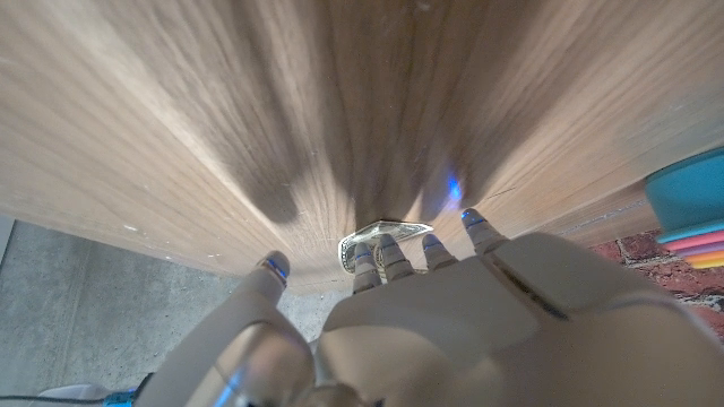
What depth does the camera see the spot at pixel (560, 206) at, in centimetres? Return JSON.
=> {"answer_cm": 23.7}
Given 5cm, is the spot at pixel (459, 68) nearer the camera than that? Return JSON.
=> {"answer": false}
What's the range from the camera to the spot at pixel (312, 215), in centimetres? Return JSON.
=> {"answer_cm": 17.5}
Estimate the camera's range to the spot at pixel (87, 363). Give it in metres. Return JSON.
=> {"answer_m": 0.685}
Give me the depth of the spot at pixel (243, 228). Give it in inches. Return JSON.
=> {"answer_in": 7.1}
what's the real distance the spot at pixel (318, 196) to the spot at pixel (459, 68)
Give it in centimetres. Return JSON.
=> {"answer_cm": 9.4}
